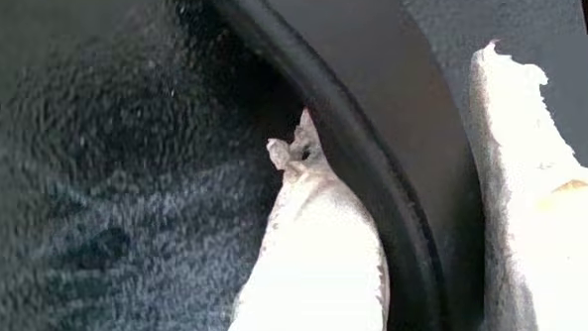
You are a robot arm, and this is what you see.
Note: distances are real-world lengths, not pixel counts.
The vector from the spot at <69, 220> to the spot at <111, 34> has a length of 37 millimetres.
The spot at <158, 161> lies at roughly 133 millimetres from the camera.
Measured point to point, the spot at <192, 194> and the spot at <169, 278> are 17 millimetres apart.
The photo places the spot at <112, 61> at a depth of 131 millimetres.
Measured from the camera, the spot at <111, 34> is 131 millimetres away.
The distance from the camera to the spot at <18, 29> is 128 millimetres.
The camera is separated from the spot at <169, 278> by 135 millimetres.
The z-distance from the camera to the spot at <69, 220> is 130 millimetres.
